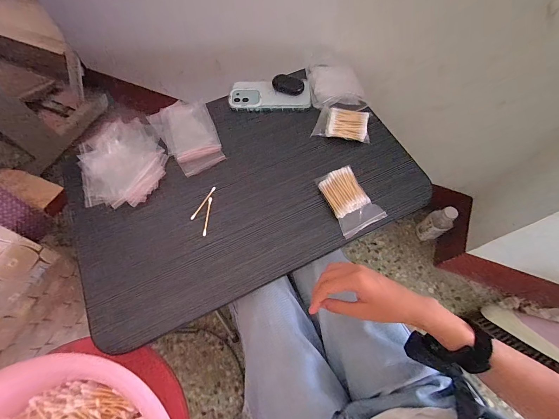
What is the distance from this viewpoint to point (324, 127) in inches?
20.57

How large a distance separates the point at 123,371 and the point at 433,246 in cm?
90.0

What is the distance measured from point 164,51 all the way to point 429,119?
863 mm

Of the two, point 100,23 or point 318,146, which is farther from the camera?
point 100,23

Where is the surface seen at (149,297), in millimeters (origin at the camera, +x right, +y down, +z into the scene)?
(-192, 130, 408)

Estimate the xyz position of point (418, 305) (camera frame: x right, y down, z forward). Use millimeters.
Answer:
(167, 116, 332)

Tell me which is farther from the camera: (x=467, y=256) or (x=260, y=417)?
(x=467, y=256)

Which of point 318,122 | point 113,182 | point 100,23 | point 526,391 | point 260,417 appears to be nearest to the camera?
point 526,391

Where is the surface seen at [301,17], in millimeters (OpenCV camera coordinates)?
(47, -419, 602)

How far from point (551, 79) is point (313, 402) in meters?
0.632

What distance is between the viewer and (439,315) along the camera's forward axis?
0.327 metres

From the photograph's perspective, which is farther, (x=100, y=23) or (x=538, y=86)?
(x=100, y=23)

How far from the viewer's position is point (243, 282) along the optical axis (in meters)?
0.428

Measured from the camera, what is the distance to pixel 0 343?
1.759 feet

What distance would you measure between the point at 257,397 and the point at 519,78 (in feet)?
2.380

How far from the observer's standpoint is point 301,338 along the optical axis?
1.410ft

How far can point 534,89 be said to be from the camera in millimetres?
494

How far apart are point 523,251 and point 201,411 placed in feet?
3.108

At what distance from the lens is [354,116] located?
514mm

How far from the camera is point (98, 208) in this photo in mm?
460

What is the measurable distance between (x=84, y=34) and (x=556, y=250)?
1.516 metres

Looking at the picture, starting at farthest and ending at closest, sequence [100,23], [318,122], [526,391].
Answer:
[100,23], [318,122], [526,391]

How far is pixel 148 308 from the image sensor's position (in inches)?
15.79
